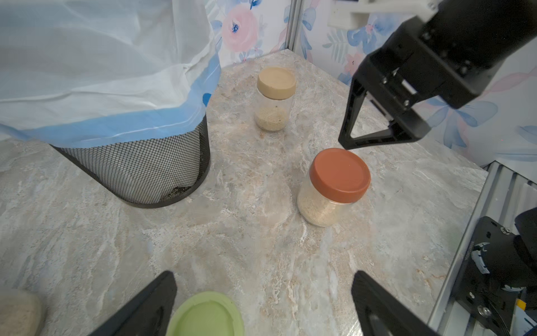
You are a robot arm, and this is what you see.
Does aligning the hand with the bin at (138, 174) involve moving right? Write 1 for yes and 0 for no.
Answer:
0
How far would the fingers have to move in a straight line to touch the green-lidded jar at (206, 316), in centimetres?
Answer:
14.9
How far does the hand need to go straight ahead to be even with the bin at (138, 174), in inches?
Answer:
6.7
